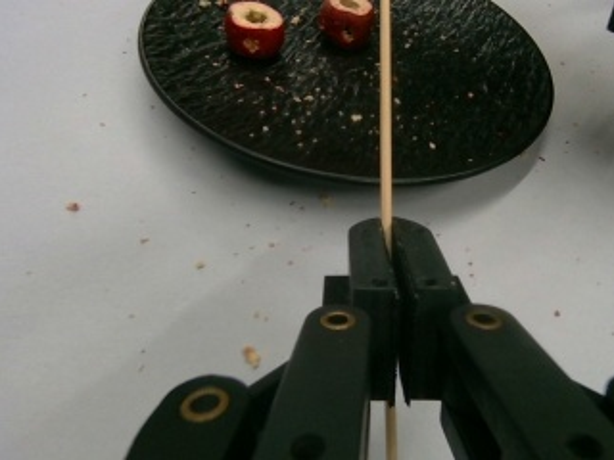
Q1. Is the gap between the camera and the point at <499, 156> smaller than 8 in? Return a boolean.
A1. true

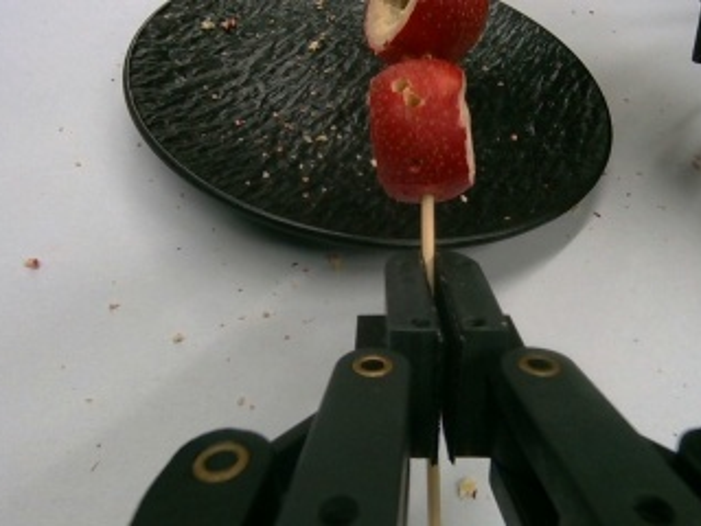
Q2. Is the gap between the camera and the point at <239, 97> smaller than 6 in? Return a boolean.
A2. false

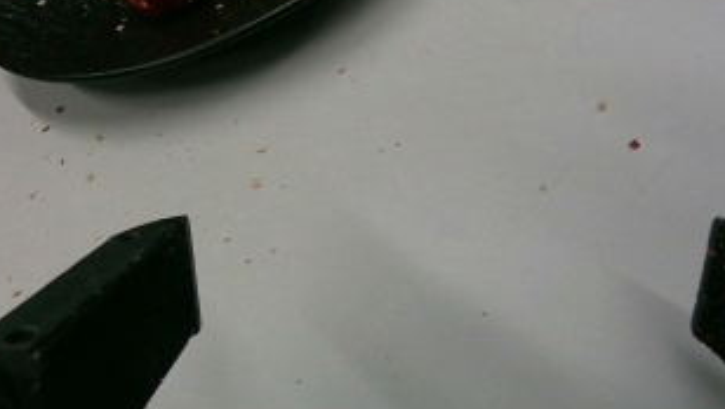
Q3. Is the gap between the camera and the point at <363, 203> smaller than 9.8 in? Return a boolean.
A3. true

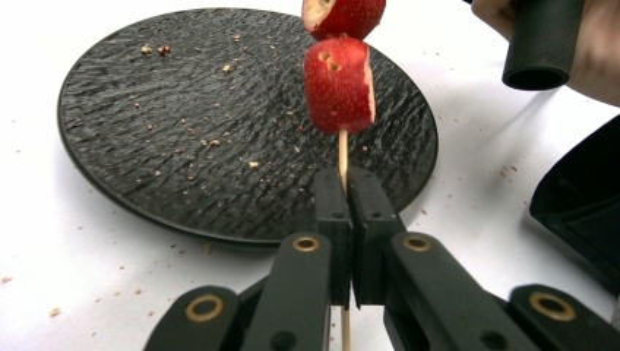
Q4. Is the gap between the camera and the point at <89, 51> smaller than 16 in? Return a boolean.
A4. true

